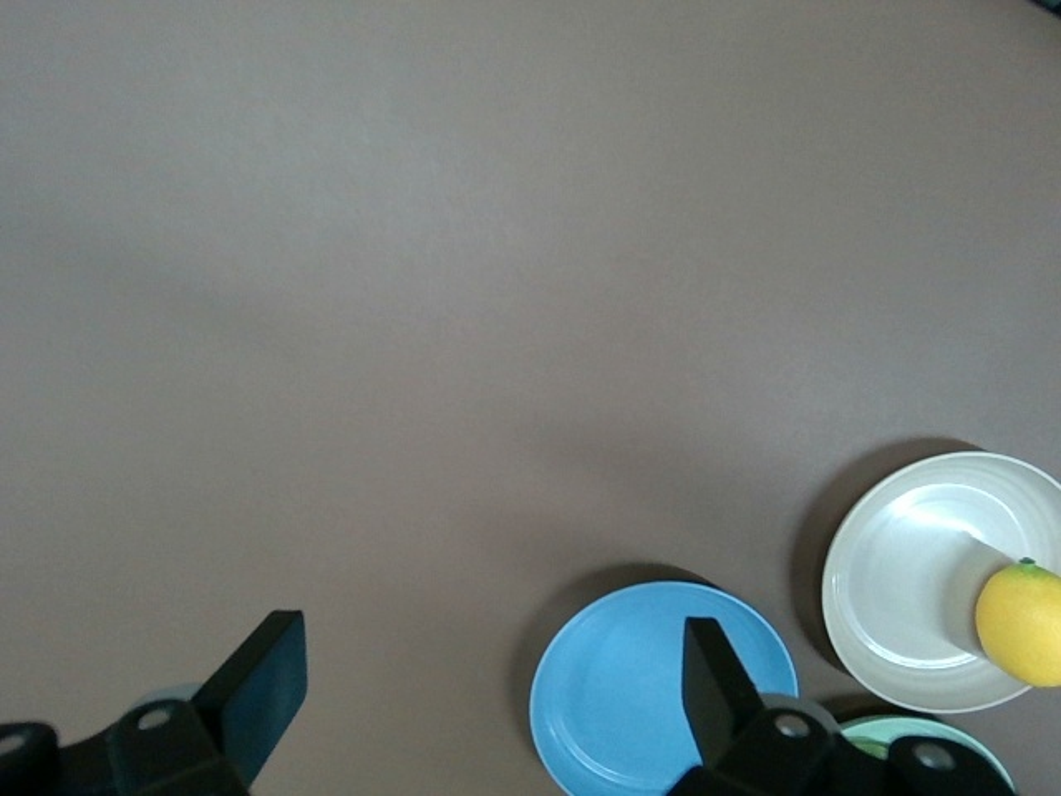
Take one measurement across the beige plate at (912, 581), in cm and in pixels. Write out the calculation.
Physical span ≈ 19.3 cm
Opposite edges: (904, 705), (974, 452)
Span in pixels = √((974 − 904)² + (705 − 452)²) = 263 px
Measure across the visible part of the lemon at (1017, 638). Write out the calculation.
Physical span ≈ 7.6 cm
Opposite edges: (1017, 564), (1017, 679)
Span in pixels = 679 − 564 = 115 px
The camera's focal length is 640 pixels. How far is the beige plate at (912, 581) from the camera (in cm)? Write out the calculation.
Depth = focal length × physical span / span in pixels = 640 × 19.3 / 263 = 47.0 cm
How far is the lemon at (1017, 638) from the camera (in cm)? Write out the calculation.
Depth = focal length × physical span / span in pixels = 640 × 7.6 / 115 = 42.3 cm
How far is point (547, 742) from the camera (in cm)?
48.0
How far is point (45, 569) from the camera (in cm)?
47.7
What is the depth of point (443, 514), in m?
0.473
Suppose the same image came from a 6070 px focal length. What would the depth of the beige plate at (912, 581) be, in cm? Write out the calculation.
Depth = focal length × physical span / span in pixels = 6070 × 19.3 / 263 = 445.4 cm
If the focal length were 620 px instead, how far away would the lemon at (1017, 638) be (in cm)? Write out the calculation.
Depth = focal length × physical span / span in pixels = 620 × 7.6 / 115 = 41.0 cm
